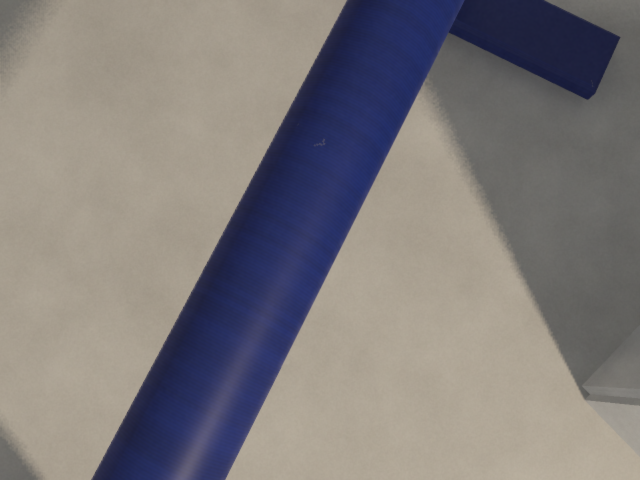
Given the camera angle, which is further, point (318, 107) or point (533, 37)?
point (533, 37)

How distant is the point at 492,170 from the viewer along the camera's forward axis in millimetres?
327

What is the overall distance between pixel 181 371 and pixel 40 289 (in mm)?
204

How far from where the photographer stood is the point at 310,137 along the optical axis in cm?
13.4

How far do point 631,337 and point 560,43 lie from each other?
131 millimetres

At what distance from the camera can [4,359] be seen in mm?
303

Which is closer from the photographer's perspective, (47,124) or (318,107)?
(318,107)

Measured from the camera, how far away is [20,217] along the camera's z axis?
0.313 meters

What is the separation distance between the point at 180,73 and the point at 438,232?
13.4 centimetres

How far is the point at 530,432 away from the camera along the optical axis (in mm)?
308

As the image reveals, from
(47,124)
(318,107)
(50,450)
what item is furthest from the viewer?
(47,124)

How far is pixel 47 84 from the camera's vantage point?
12.74 inches

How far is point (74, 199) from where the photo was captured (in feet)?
1.035

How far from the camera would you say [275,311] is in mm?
130

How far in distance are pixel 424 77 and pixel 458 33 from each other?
19.9 cm

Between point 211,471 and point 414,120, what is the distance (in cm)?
23.1

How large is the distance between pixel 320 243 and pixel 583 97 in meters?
0.241

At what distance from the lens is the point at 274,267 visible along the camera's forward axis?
0.130 metres

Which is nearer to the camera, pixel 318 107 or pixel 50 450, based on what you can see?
pixel 318 107

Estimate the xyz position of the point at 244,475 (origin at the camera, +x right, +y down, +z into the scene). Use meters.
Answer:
(-0.031, 0.096, 0.299)

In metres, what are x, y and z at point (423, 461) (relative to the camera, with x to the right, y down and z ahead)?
(0.043, 0.091, 0.304)

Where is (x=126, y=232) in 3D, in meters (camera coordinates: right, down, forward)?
(-0.082, -0.003, 0.314)

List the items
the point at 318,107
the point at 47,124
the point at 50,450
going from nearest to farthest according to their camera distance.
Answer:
the point at 318,107
the point at 50,450
the point at 47,124
